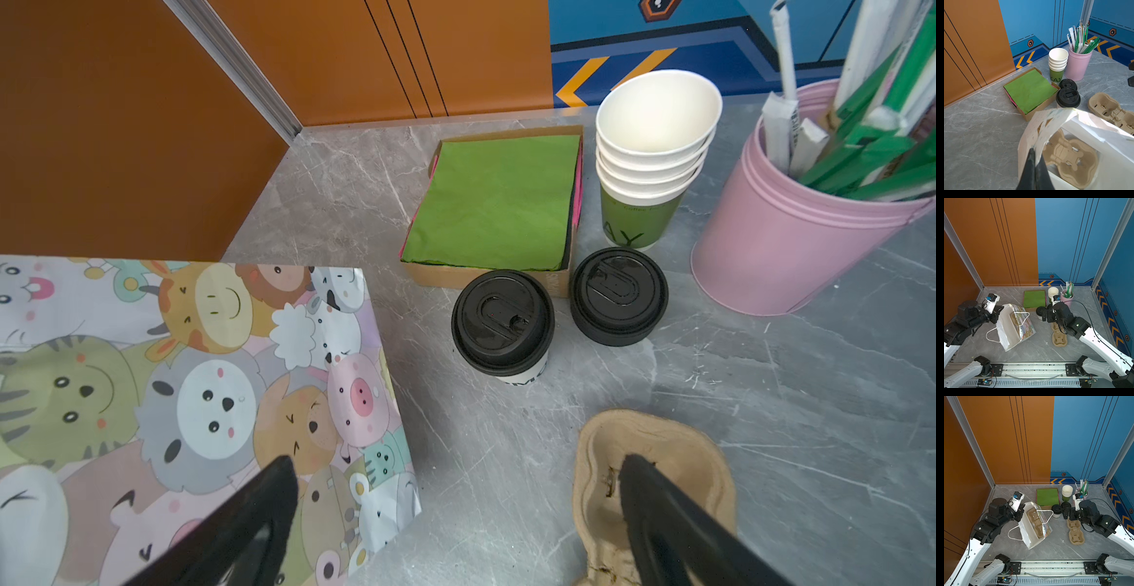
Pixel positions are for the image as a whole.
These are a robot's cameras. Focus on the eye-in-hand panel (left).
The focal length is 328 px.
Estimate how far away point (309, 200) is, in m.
0.628
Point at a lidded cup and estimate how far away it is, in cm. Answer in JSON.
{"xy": [501, 319], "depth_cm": 26.7}
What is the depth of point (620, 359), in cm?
34.1
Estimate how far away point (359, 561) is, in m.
0.223
